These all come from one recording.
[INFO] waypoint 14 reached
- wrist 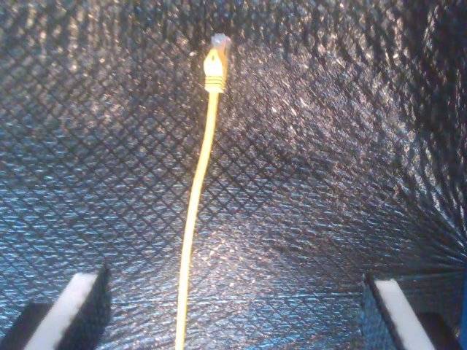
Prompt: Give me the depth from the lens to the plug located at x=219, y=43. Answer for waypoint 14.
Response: ~29.4 cm

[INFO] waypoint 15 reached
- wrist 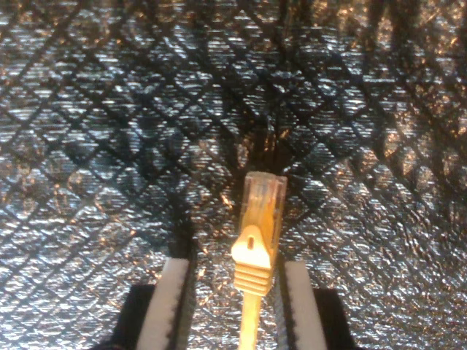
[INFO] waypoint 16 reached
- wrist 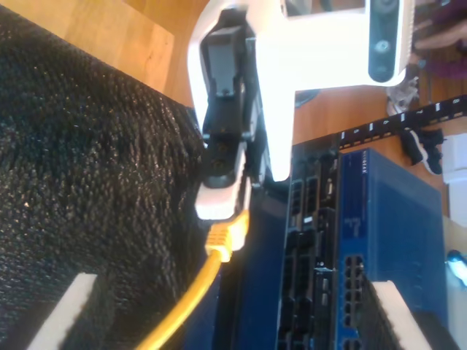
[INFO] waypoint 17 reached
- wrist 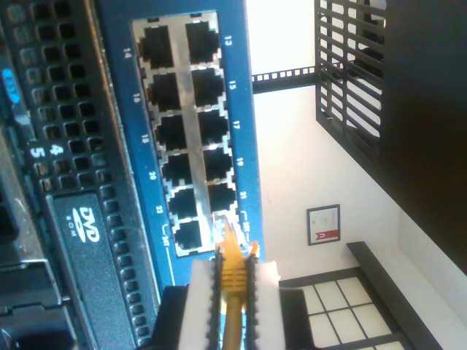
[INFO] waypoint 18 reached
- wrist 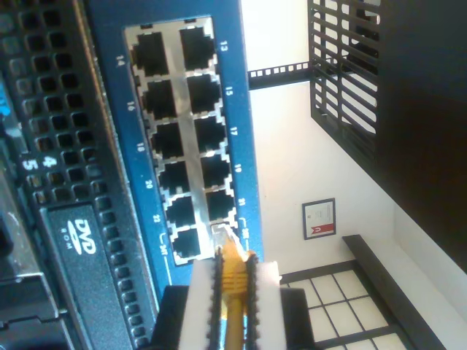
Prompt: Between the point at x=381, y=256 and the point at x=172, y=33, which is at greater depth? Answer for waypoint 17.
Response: the point at x=381, y=256

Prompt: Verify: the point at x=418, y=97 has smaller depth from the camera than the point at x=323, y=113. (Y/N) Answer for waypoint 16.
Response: N

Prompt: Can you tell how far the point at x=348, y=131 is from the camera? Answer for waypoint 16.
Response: ~64.2 cm

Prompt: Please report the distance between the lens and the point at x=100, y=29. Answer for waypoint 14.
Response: ~28.5 cm

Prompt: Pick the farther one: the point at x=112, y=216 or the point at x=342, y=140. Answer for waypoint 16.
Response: the point at x=342, y=140

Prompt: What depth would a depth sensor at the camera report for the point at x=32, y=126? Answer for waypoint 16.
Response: ~50.3 cm

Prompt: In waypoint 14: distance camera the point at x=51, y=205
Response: ~29.5 cm

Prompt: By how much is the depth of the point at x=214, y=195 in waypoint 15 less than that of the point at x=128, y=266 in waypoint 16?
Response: 43.2 cm

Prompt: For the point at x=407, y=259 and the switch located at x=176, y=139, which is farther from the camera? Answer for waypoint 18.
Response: the point at x=407, y=259

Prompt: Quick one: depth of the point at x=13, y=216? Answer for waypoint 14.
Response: ~29.3 cm

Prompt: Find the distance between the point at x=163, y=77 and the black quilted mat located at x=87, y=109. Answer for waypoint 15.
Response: ~2.1 cm

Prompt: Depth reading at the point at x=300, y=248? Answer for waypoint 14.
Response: ~31.5 cm

